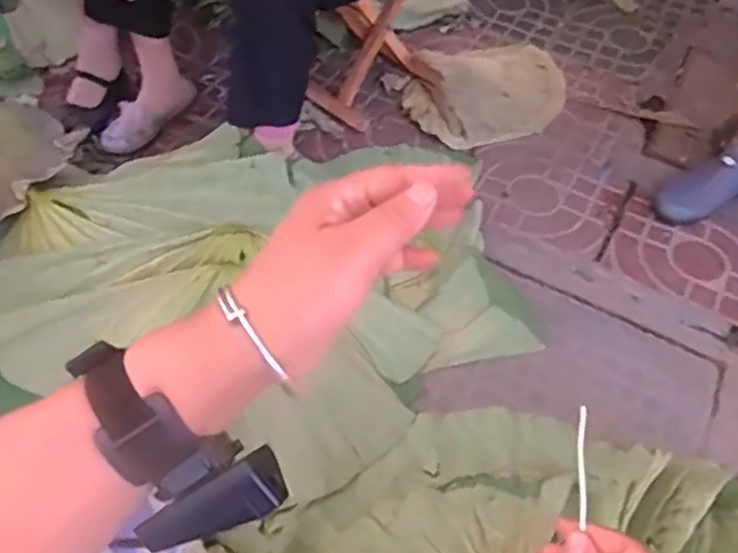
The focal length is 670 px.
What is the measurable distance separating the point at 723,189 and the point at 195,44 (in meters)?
1.086

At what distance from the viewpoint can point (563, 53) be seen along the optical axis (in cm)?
153.0

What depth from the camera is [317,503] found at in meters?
0.851

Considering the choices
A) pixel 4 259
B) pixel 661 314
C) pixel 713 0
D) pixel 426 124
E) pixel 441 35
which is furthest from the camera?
pixel 713 0

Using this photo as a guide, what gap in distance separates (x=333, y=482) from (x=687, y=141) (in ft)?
3.244

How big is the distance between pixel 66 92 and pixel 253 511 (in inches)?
46.34

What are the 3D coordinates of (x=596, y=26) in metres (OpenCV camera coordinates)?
(0.545, -0.597, 1.594)

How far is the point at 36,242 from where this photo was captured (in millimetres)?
936

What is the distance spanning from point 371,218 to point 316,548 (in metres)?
0.635

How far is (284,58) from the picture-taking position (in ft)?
3.103

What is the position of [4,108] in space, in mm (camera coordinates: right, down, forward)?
(-559, -257, 1022)

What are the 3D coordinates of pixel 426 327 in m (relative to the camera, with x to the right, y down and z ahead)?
(0.088, 0.079, 1.025)

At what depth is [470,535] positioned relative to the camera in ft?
2.398

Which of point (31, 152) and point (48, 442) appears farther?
point (31, 152)

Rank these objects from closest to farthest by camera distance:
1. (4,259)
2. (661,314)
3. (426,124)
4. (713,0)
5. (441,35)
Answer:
1. (4,259)
2. (661,314)
3. (426,124)
4. (441,35)
5. (713,0)

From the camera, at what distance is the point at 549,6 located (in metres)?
1.639

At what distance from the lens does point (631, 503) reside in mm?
773

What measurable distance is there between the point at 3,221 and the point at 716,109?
1.354 meters

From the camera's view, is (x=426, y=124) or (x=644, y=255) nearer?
(x=644, y=255)

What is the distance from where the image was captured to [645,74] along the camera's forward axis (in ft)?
4.856

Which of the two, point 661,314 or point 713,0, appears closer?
point 661,314

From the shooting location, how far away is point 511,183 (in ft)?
4.121

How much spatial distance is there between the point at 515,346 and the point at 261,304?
2.654ft
